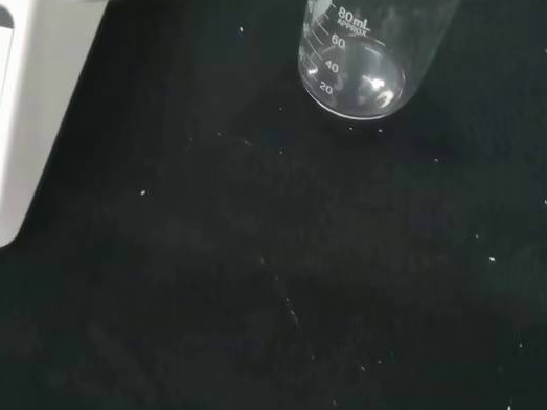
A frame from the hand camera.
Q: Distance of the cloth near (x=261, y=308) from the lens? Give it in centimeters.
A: 21.0
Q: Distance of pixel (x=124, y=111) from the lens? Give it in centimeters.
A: 24.2
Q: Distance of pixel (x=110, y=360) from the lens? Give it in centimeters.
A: 19.7
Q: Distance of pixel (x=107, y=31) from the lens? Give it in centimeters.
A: 25.9
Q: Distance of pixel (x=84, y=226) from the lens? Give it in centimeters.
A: 21.7
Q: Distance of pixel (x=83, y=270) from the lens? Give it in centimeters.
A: 21.0
